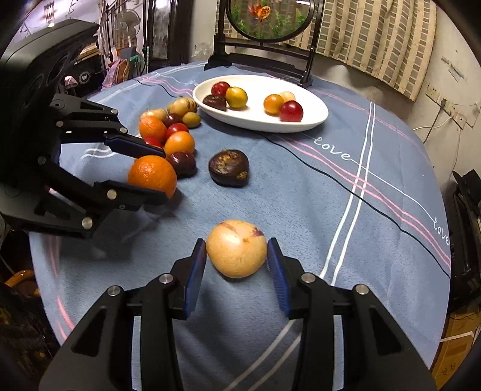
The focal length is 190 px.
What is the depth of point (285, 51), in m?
0.43
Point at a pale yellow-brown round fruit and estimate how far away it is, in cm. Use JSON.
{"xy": [236, 246], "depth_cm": 10.7}
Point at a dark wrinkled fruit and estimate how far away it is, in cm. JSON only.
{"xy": [229, 166], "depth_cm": 18.7}
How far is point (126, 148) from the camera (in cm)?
13.7
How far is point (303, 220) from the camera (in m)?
0.17
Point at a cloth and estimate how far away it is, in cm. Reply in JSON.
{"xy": [319, 224], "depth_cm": 16.8}
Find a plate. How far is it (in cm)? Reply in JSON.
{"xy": [254, 110], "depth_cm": 30.9}
